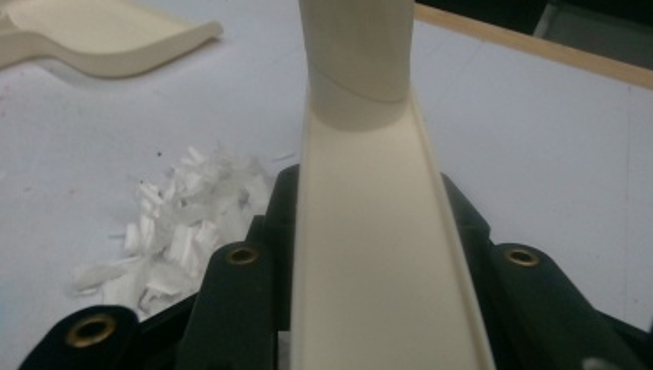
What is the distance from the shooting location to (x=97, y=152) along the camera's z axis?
0.204 m

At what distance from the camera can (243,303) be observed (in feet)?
0.200

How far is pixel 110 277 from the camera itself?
0.496 feet

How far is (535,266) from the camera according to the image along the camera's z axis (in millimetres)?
70

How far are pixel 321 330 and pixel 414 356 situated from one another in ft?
0.051

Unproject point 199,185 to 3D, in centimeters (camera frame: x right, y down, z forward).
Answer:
(-5.9, 0.0, 17.8)

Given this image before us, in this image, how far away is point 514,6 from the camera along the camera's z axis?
143.6 cm

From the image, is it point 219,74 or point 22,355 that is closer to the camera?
point 22,355

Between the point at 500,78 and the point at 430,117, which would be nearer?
the point at 430,117

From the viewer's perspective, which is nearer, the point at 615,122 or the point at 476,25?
the point at 615,122

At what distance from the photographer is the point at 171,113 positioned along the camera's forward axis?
23.2 cm

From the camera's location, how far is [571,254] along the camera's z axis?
0.588 ft

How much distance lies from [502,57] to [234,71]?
222 mm

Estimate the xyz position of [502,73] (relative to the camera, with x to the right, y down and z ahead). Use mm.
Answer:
(140, -89, 302)

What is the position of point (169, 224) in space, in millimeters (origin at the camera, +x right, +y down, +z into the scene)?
(-67, 17, 165)

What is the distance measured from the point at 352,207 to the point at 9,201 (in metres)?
0.178

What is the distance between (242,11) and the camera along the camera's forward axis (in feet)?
1.140

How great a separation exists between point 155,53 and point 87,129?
7.4cm

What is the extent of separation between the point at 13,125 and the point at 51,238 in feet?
0.309

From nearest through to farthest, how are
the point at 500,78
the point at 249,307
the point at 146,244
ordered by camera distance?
the point at 249,307 → the point at 146,244 → the point at 500,78

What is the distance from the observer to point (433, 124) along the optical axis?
0.246 m

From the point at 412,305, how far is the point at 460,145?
0.184m

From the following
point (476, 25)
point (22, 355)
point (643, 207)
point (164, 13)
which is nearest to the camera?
point (22, 355)
